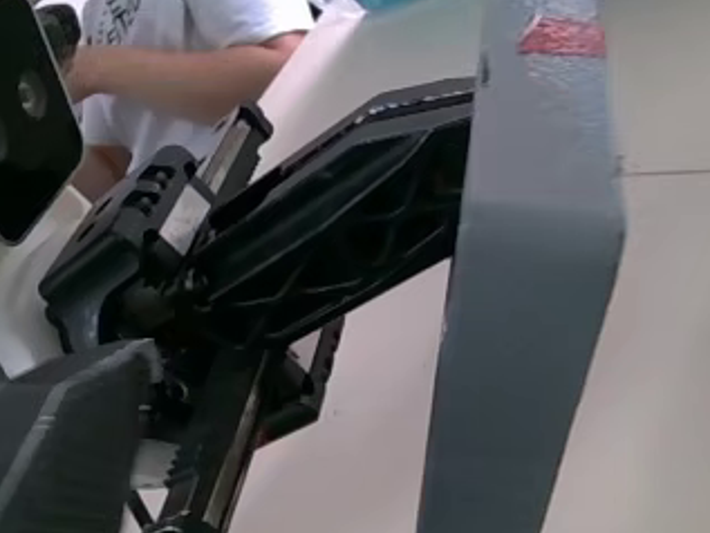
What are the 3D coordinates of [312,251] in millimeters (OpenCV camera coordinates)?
(-8, -3, 171)

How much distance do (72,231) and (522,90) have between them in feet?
0.45

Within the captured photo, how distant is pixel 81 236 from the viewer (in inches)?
7.71

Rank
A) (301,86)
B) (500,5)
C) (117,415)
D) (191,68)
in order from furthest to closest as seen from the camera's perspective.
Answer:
(191,68)
(301,86)
(500,5)
(117,415)

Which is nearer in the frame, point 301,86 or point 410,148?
point 410,148

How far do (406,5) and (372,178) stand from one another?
58.0 cm

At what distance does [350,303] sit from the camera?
17.7 cm

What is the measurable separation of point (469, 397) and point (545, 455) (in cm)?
1.1

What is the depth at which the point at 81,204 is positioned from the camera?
220 mm

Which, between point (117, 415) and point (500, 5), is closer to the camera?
point (117, 415)

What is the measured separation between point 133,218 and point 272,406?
5.0cm

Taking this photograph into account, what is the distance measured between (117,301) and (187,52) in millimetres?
904

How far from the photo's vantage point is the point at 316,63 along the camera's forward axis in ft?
2.51

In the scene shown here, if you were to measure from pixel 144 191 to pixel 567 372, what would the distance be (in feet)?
0.42

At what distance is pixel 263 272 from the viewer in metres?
0.17

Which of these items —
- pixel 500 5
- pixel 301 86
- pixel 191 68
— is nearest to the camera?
pixel 500 5

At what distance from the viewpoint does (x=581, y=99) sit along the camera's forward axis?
0.10 meters

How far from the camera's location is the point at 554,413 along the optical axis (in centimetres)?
9.5

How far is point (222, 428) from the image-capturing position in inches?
6.69

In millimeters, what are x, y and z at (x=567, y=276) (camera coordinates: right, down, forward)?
(20, 1, 86)

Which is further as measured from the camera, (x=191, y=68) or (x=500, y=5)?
(x=191, y=68)

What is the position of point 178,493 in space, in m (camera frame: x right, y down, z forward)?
(-0.032, 0.042, 0.157)

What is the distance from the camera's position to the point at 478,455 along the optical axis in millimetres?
97
